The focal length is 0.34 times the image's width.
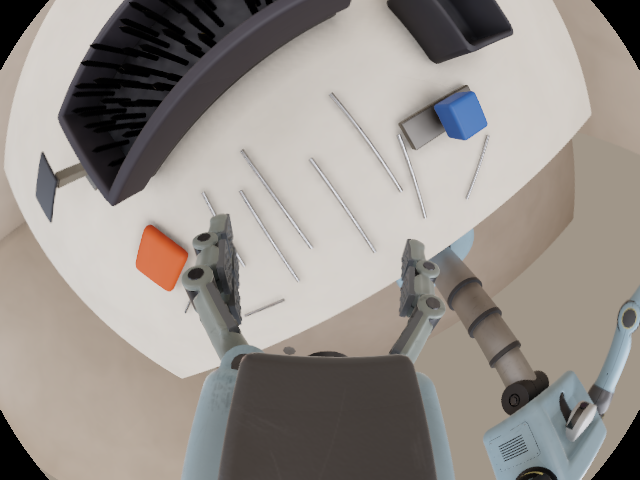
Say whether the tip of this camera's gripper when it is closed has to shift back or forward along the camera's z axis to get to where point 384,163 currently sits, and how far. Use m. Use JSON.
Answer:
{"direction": "forward", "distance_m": 0.133}

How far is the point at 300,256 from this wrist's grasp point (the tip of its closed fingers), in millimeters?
211

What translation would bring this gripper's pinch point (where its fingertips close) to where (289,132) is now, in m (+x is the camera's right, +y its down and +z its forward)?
(-0.040, -0.144, 0.114)

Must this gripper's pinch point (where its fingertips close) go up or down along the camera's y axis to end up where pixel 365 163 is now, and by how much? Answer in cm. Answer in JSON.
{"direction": "up", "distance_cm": 11.0}

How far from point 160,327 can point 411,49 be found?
79.0 cm

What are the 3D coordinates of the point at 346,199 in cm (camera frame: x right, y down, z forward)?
(3.8, -5.8, 30.9)

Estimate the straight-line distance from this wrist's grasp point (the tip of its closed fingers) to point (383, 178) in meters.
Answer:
0.198

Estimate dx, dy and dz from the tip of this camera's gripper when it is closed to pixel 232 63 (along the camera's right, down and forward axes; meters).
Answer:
(-0.085, -0.174, 0.004)

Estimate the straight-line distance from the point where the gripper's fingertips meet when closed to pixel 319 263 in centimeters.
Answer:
21.8

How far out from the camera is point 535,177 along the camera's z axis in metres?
1.014

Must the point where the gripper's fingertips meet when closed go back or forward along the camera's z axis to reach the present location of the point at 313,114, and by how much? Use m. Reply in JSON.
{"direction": "forward", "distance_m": 0.104}

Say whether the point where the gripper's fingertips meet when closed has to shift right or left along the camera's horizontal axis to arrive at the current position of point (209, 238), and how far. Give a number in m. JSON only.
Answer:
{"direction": "left", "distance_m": 0.058}

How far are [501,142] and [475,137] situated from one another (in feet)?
0.225

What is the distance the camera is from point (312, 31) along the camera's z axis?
0.190 m

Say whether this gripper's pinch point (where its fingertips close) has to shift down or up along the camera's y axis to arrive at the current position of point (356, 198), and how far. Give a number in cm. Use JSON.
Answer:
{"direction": "up", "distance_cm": 6.4}

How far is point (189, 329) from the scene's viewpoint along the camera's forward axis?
44.6 centimetres

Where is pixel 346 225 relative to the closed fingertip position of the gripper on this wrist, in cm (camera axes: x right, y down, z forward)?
(4.0, -2.6, 18.4)

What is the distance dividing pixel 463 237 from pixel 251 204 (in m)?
1.021

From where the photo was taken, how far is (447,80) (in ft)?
0.723

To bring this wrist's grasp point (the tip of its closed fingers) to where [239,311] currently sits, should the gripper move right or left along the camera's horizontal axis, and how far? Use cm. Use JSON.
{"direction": "left", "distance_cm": 4.6}
